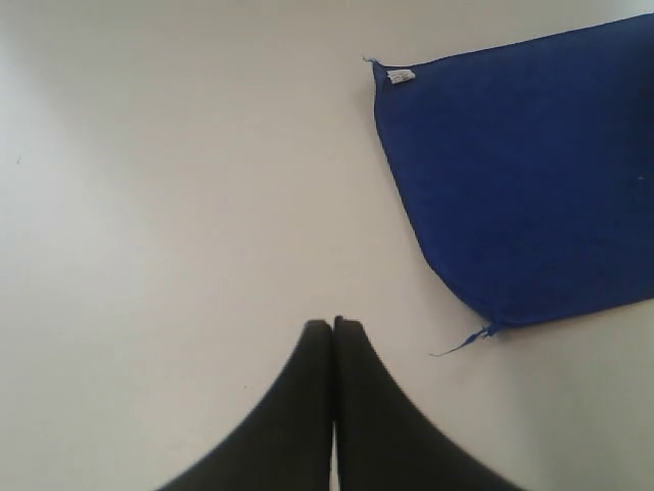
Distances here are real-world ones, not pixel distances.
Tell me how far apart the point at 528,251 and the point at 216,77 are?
34.8 cm

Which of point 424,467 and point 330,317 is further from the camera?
point 330,317

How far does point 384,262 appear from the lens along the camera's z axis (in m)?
0.400

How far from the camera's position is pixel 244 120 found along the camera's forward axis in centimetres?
49.2

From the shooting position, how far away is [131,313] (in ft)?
1.277

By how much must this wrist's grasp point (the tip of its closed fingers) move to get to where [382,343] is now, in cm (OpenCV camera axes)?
(4.0, 5.5, 24.5)

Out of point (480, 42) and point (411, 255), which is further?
point (480, 42)

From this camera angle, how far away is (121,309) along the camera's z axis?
39.1 cm

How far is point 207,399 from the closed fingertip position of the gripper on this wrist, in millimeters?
261

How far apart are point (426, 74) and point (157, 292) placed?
0.320 m

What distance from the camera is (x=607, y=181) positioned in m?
0.424

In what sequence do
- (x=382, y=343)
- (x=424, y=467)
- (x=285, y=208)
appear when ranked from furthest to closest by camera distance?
(x=285, y=208) → (x=382, y=343) → (x=424, y=467)

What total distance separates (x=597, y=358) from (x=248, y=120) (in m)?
0.355

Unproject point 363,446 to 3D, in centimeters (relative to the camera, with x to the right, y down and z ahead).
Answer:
(0.5, 3.0, 6.9)

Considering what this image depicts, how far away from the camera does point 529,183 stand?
42.8 centimetres

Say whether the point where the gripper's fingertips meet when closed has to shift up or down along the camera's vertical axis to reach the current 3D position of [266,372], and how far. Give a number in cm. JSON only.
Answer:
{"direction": "down", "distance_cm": 7.5}

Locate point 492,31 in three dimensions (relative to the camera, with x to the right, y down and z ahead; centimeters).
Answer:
(17.6, -20.2, 53.6)

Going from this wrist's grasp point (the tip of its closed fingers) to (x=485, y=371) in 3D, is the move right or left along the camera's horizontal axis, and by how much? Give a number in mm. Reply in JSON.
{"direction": "right", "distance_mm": 109}

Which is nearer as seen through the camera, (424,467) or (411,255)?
(424,467)

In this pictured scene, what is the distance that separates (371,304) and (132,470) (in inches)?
7.67

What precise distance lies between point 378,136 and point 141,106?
0.789 ft

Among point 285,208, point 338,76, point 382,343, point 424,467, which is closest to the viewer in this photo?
point 424,467

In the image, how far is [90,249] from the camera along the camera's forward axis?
42.3 centimetres

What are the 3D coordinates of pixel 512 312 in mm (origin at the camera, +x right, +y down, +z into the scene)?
(137, 66, 371)

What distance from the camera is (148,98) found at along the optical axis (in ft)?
1.689

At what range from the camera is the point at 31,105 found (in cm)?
51.8

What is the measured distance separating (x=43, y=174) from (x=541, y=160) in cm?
44.9
